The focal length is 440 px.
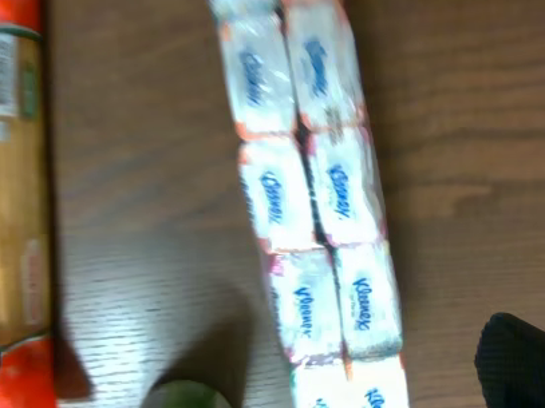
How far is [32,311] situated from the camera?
254mm

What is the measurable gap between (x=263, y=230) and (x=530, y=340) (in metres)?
0.133

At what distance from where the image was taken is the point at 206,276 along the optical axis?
27.6cm

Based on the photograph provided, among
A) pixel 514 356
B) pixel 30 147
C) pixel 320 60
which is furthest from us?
pixel 30 147

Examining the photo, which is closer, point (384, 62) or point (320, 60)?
point (320, 60)

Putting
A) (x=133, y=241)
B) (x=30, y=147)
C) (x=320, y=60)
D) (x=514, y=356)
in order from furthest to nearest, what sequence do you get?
1. (x=133, y=241)
2. (x=30, y=147)
3. (x=320, y=60)
4. (x=514, y=356)

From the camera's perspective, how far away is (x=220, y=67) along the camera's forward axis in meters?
0.258

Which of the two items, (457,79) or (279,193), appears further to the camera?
(457,79)

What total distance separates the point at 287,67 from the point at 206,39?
9.0cm

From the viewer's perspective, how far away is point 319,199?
0.644 feet

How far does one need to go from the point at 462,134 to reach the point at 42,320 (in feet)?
0.919

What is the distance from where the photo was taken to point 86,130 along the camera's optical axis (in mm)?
263

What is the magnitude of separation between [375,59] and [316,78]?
0.085 meters

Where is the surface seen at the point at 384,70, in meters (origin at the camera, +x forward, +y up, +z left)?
(0.259, 0.079, -0.066)

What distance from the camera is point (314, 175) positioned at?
19.5 centimetres

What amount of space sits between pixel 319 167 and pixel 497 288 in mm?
160

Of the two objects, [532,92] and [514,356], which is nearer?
[514,356]

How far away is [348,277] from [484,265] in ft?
0.396

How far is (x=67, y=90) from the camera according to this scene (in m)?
0.259

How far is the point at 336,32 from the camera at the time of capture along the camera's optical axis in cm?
18.8

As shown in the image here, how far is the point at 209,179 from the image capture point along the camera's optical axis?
0.268 meters

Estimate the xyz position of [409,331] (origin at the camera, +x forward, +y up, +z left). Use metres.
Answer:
(0.282, -0.080, -0.086)

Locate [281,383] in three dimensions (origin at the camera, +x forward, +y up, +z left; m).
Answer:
(0.287, -0.117, -0.006)
